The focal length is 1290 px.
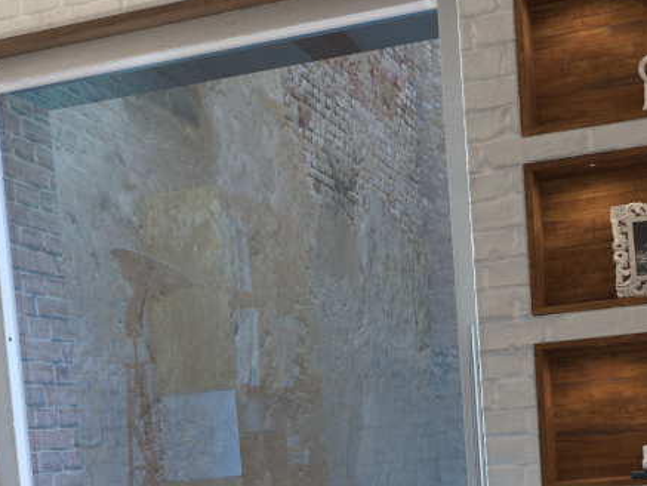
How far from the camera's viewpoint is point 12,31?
159 inches

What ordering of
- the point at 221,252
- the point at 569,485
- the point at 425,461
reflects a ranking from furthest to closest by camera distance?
the point at 221,252 → the point at 425,461 → the point at 569,485

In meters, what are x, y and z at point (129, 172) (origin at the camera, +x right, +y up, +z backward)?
(-0.58, 0.20, -3.99)

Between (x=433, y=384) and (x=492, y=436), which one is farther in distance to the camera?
(x=433, y=384)

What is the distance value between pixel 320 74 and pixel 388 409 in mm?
952

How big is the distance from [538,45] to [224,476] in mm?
1448

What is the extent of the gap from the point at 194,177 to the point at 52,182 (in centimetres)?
47

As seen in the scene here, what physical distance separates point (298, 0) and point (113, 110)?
2.11 feet

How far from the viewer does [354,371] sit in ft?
12.2

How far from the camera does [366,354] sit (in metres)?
3.72

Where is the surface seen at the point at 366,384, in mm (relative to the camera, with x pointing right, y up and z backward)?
(124, -395, -3707)

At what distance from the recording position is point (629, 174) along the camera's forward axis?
3.47 m

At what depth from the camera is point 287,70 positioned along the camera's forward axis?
3.88 meters

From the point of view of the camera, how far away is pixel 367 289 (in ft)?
12.3

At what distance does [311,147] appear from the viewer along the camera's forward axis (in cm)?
384

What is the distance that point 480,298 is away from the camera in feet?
11.1

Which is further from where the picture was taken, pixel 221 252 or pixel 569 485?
pixel 221 252

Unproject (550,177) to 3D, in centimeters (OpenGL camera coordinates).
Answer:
(58, 16, -349)

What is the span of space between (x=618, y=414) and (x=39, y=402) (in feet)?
5.77

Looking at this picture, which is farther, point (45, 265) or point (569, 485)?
point (45, 265)

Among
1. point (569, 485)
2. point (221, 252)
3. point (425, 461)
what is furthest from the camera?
point (221, 252)

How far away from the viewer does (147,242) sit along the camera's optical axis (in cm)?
395

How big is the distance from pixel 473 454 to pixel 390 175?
810mm
